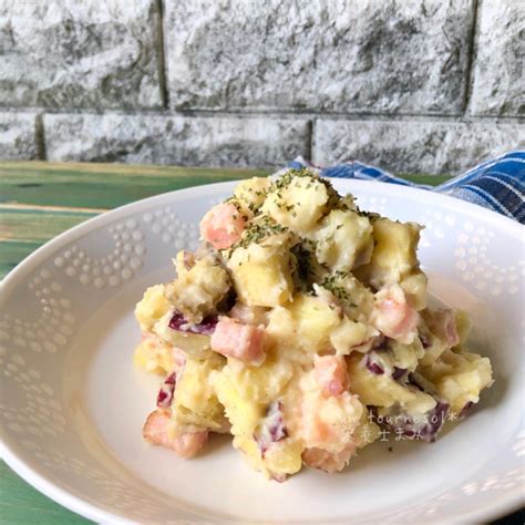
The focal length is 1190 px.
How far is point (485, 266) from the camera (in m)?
0.43
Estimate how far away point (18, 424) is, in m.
0.35
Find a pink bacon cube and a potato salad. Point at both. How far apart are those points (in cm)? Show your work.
Pink bacon cube: pixel (164, 438), depth ≈ 36.1 cm
Potato salad: pixel (301, 332), depth ≈ 34.9 cm
Offset in the image plane ≈ 5.2 cm
Depth offset = 36.1 − 34.9 = 1.2 cm
Straight-line distance = √(offset in the image plane² + depth offset²) = √(5.2² + 1.2²) = 5.3 cm
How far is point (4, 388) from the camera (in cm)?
36.7
